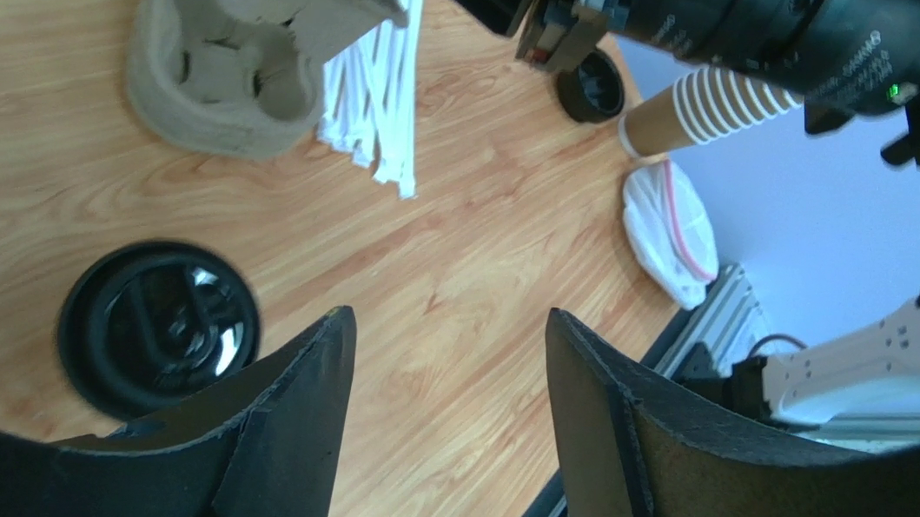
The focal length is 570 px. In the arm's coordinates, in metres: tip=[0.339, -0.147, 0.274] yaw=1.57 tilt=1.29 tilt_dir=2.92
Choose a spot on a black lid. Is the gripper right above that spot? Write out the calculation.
Black lid: at (161, 312)
Where the gripper would land: (189, 393)
Error right in the image ≈ -0.042 m
Error up in the image ≈ 0.026 m
Image right, in the arm's axes = (cos(yaw), sin(yaw)) = (cos(1.57), sin(1.57)) = (0.001, 1.000)
Image up, in the arm's axes = (-sin(yaw), cos(yaw)) = (-1.000, 0.001)
Move = error right × image right + error up × image up = -0.042 × (0.001, 1.000) + 0.026 × (-1.000, 0.001) = (-0.026, -0.042) m
Goal = tip + move = (0.339, -0.147) + (-0.026, -0.042) = (0.313, -0.189) m
Distance to move = √((-0.026)² + (-0.042)²) = 0.049 m
Lined up (within 0.02 m)? 0.049 ≥ 0.02, so no
